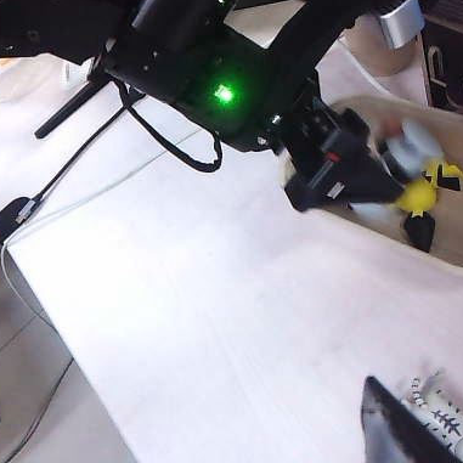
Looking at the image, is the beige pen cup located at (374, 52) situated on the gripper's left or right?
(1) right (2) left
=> 1
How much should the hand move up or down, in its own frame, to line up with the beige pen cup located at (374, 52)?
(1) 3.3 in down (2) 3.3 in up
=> 1
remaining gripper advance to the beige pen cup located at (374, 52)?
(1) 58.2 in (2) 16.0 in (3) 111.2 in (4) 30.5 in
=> 2
